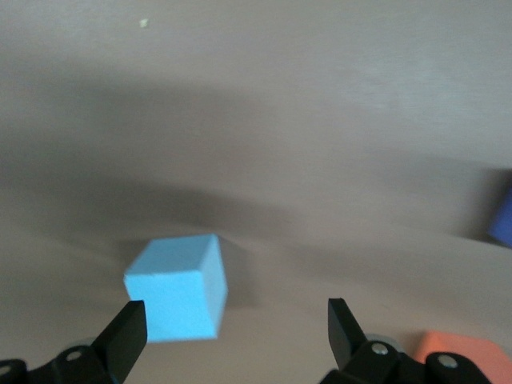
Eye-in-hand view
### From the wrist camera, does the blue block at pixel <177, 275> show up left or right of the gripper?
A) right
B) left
B) left

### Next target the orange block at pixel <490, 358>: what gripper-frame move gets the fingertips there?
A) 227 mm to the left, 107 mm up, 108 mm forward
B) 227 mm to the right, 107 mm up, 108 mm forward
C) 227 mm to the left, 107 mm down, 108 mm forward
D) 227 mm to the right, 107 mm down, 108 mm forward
D) 227 mm to the right, 107 mm down, 108 mm forward

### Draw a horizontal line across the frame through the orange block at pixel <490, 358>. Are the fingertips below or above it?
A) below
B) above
B) above

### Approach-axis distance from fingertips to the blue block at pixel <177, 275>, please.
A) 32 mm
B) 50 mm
B) 50 mm

